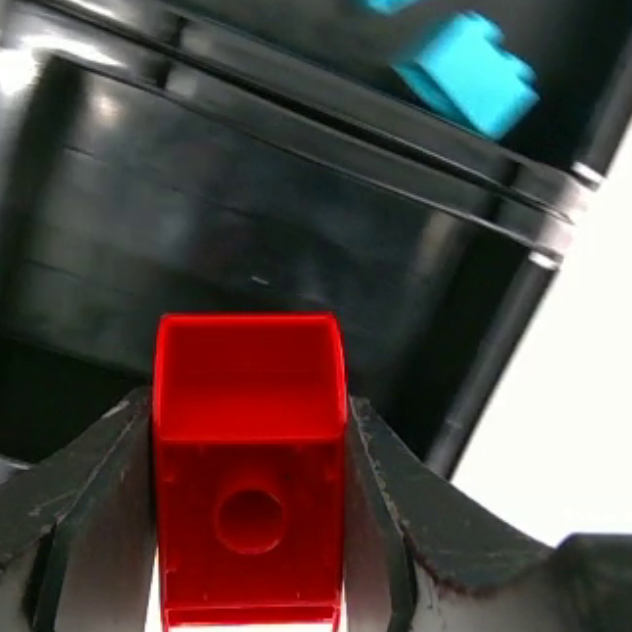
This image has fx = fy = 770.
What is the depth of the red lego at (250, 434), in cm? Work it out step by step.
Real span: about 5.6 cm
Edge pixels: (250, 316), (250, 623)
Span in the image = 623 - 316 = 307 px
Distance from the camera = focal length * real span / span in the image = 770 * 5.6 / 307 = 14.0 cm
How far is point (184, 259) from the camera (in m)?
0.269
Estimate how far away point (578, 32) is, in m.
0.249
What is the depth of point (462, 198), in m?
0.195
